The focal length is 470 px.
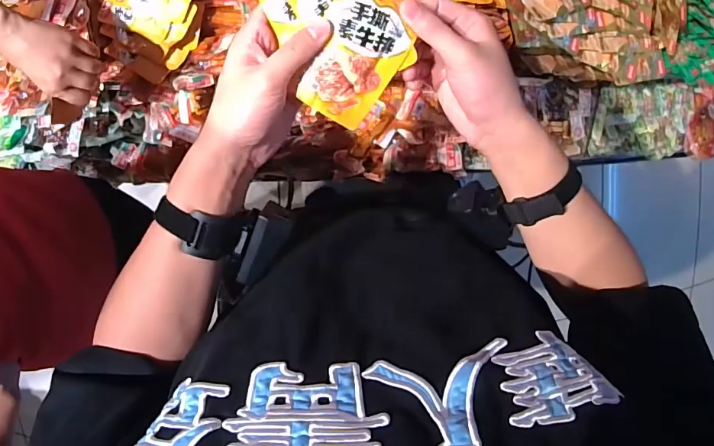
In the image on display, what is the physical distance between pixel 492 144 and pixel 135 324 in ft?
1.030

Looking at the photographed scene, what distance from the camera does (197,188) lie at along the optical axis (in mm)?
336

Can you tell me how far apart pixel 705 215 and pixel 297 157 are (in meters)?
1.995

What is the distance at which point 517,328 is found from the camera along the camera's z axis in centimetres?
29.3

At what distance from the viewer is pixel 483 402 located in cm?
24.0

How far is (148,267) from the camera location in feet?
1.116

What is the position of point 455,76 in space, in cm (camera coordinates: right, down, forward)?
(7.4, -10.4, 32.9)

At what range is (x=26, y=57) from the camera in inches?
14.86

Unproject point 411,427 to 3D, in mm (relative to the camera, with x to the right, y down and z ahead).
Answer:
(32, 107, 228)

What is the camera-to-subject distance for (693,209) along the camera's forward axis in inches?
76.79

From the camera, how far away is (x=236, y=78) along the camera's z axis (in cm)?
31.2

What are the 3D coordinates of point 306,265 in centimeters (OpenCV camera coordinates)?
(-4.0, 3.5, 38.0)

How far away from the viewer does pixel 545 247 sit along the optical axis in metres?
0.388

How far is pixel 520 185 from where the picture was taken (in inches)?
14.47
